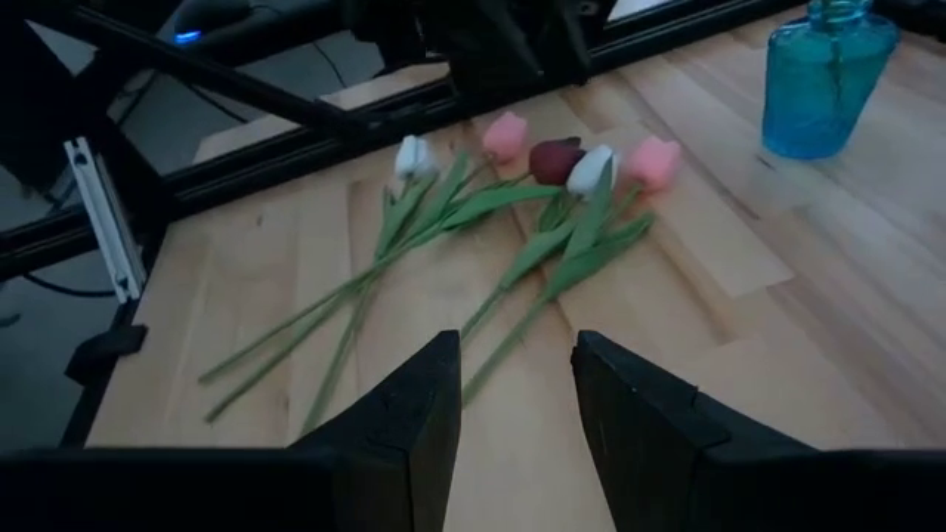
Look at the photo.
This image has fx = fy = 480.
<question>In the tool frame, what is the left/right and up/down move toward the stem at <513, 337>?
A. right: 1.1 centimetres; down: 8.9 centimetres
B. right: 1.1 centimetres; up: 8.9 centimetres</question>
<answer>A</answer>
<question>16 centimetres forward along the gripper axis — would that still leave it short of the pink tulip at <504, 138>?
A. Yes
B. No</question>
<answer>A</answer>
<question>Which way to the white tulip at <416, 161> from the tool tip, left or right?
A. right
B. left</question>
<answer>B</answer>
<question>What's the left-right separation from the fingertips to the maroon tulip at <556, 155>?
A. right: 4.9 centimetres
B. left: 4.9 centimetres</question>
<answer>A</answer>
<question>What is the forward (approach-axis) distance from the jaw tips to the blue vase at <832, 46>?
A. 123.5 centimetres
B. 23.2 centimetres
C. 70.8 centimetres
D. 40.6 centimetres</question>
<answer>B</answer>
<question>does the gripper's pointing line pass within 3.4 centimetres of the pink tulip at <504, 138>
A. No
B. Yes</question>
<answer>B</answer>
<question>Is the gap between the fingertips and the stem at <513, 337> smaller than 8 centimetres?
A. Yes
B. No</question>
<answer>B</answer>
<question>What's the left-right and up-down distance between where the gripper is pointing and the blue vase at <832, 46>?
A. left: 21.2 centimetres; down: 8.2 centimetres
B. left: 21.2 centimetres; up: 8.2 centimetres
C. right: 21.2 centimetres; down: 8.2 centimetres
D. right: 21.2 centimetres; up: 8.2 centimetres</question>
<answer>D</answer>
